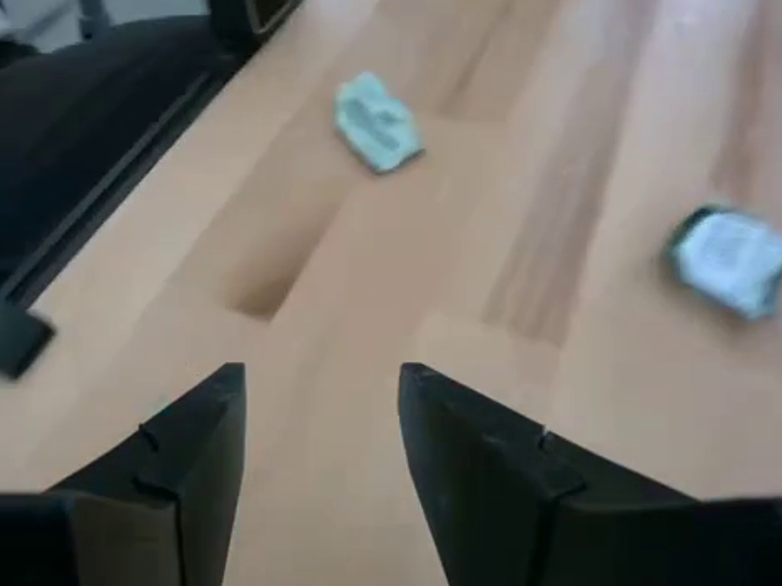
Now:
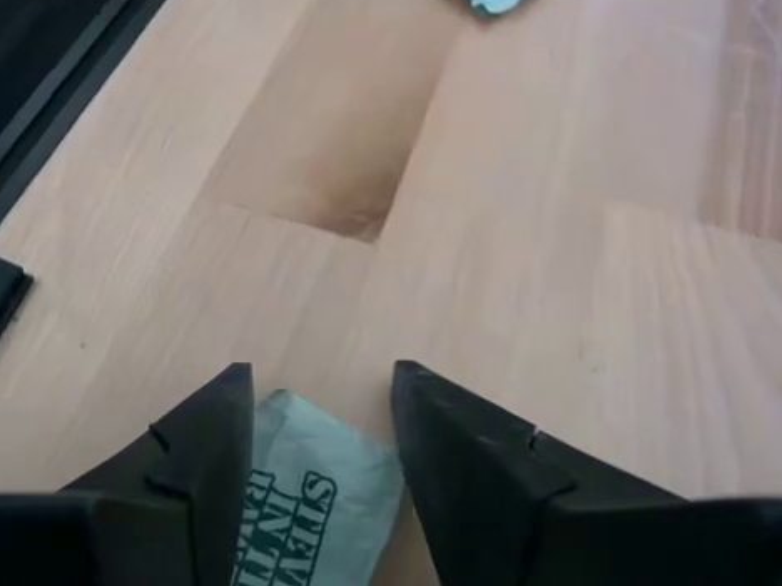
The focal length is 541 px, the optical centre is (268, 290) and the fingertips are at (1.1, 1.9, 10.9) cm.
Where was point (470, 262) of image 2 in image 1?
[325, 346]
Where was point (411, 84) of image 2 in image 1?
[313, 217]
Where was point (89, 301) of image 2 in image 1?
[89, 347]
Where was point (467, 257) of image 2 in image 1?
[322, 342]
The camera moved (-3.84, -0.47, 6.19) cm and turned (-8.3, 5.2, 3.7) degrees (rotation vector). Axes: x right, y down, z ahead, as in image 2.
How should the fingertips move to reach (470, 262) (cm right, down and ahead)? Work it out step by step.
In image 1: (325, 346)
Lens distortion: small
With the camera's turn undone = (325, 346) rotated by (8.3, -5.2, -3.7) degrees = (276, 265)
Disparity in x = 276 - 470 = -194 px
Pixels from centre = 276 - 268 = 8 px
Depth = (focal length * move right - pixels from centre * move ahead) / disparity = (541 * (-3.84) - 8 * 6.19) / (-194) = (-2077.44 - 49.52) / (-194) = -2126.96 / (-194) = 11.0 cm
Right of the camera = (x - centre x) * depth / focal length = (470 - 268) * 11.0 / 541 = 4.1 cm
Down from the camera = (y - centre y) * depth / focal length = (262 - 290) * 11.0 / 541 = -0.6 cm
Offset = (right, down, depth) - fingertips = (4.1, -0.6, 11.0) - (1.1, 1.9, 10.9) = (3.0, -2.5, 0.1) cm
Is that point where the fingertips would close? no
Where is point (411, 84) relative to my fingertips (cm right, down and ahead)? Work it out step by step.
In image 1: (313, 217)
Lens distortion: small
With the camera's turn undone = (313, 217) rotated by (8.3, -5.2, -3.7) degrees = (257, 134)
Disparity in x = 257 - 411 = -154 px
Pixels from centre = 257 - 268 = -11 px
Depth = (focal length * move right - pixels from centre * move ahead) / disparity = (541 * (-3.84) - (-11) * 6.19) / (-154) = (-2077.44 - (-68.09)) / (-154) = -2009.35 / (-154) = 13.0 cm
Right of the camera = (x - centre x) * depth / focal length = (411 - 268) * 13.0 / 541 = 3.4 cm
Down from the camera = (y - centre y) * depth / focal length = (84 - 290) * 13.0 / 541 = -5.0 cm
Offset = (right, down, depth) - fingertips = (3.4, -5.0, 13.0) - (1.1, 1.9, 10.9) = (2.3, -6.9, 2.1) cm
Is that point where the fingertips would close? no
